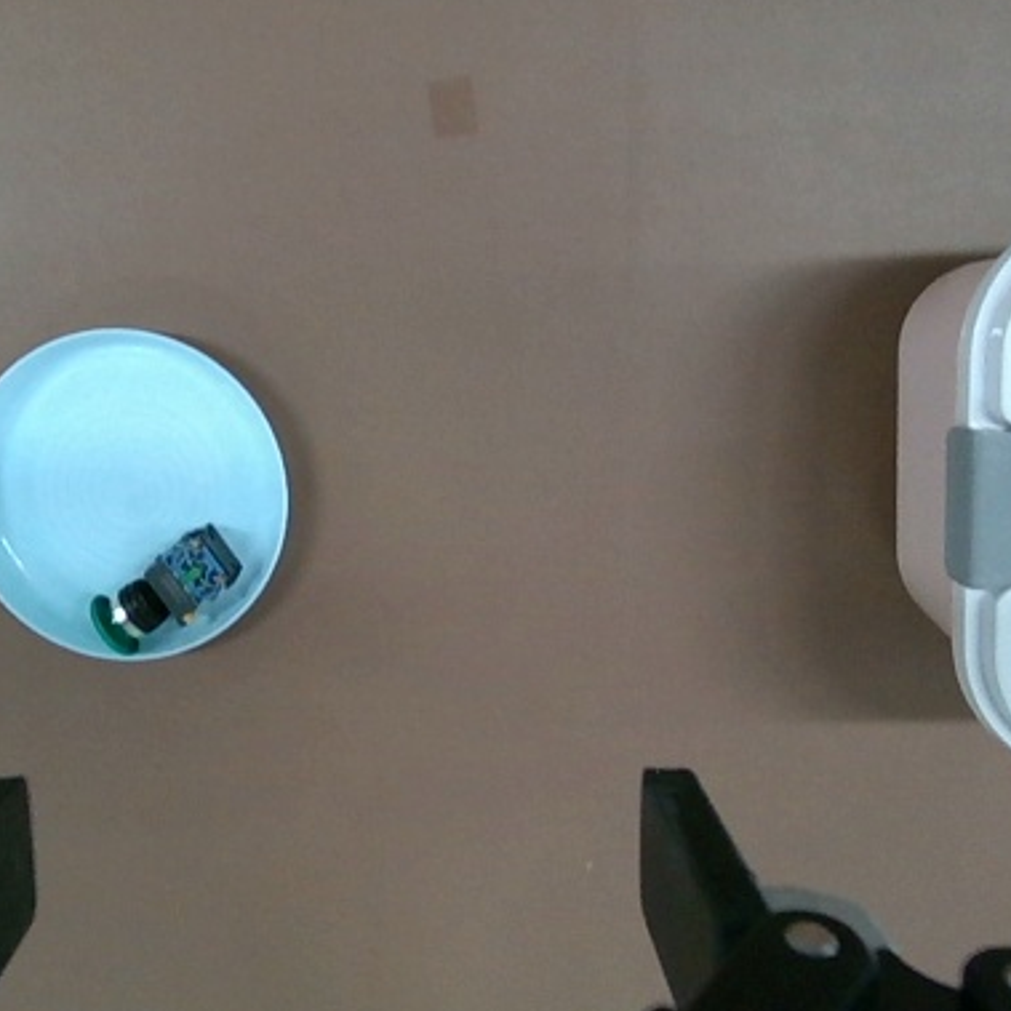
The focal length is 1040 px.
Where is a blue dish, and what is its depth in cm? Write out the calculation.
Position in the image: (68, 470)
Endpoints: (124, 329), (124, 660)
Apparent span = 660 - 329 = 331 px
Real span ≈ 18.1 cm
Depth = focal length * real span / apparent span = 1040 * 18.1 / 331 = 56.9 cm
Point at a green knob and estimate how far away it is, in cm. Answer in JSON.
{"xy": [182, 582], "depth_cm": 55.7}
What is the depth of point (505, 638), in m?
0.583
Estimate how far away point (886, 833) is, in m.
0.582
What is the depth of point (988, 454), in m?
0.412
